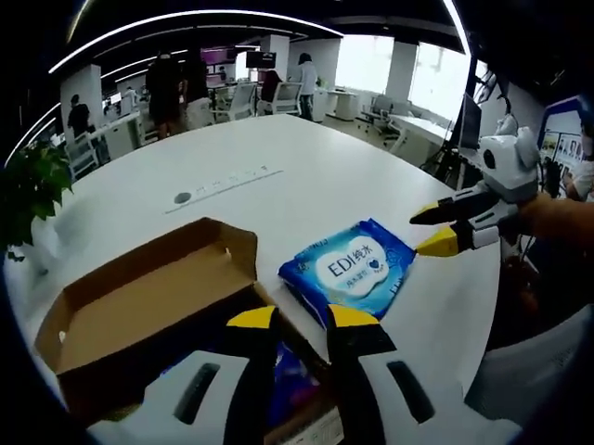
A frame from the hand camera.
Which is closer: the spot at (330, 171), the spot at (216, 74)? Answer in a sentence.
In the comparison between the spot at (330, 171) and the spot at (216, 74), the closer to the camera is the spot at (330, 171).

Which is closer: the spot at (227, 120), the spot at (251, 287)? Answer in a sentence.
In the comparison between the spot at (227, 120) and the spot at (251, 287), the closer to the camera is the spot at (251, 287).

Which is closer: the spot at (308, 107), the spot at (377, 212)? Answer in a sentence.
In the comparison between the spot at (308, 107) and the spot at (377, 212), the closer to the camera is the spot at (377, 212).

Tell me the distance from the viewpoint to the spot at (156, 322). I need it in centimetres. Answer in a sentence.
Looking through the camera, the spot at (156, 322) is about 10.8 cm away.

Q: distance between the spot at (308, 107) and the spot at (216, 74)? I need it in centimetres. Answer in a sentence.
The segment joining the spot at (308, 107) and the spot at (216, 74) has a length of 180.3 cm.

